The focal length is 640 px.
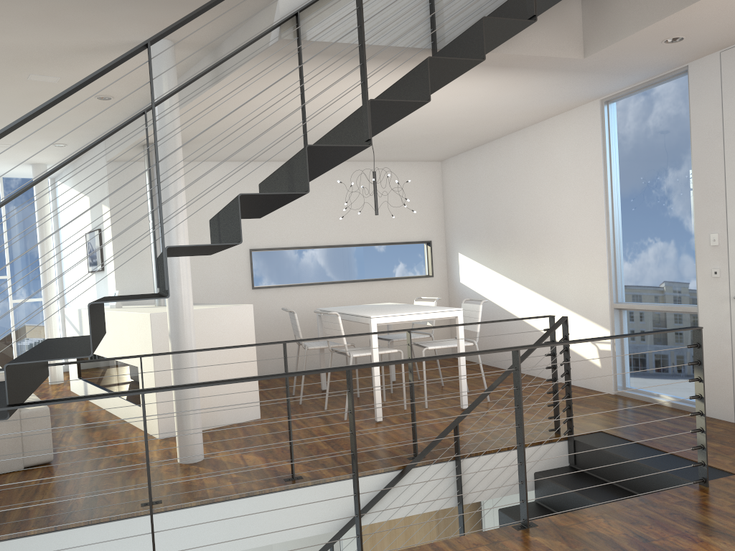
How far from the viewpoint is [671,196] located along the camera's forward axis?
13.8 feet

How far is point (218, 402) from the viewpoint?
4.49 metres

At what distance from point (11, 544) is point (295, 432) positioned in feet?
5.96

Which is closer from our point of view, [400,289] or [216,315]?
[216,315]

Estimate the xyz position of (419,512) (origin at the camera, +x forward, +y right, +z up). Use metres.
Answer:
(3.40, 0.28, -1.18)

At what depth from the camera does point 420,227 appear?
7.04m

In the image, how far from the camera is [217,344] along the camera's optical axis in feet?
14.7

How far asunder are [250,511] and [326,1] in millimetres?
2547

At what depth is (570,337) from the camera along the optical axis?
5186 mm

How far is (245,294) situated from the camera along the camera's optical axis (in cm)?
640

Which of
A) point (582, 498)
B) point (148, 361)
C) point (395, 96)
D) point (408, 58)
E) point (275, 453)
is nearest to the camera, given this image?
point (395, 96)

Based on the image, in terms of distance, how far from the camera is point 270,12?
3.18 metres

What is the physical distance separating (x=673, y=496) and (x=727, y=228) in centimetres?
182

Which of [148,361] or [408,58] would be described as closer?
[408,58]

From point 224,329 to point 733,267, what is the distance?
329 centimetres

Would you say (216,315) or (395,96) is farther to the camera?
(216,315)

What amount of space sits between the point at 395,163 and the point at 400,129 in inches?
63.3

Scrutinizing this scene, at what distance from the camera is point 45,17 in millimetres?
3184

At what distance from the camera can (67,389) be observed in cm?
656

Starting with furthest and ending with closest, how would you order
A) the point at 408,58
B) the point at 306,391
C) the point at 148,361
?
the point at 306,391 > the point at 148,361 > the point at 408,58

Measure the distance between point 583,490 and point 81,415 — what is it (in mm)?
3919

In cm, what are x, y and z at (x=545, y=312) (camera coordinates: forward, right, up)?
(548, 154, -17)

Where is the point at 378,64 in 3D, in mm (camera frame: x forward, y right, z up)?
(3601, 63, 1286)
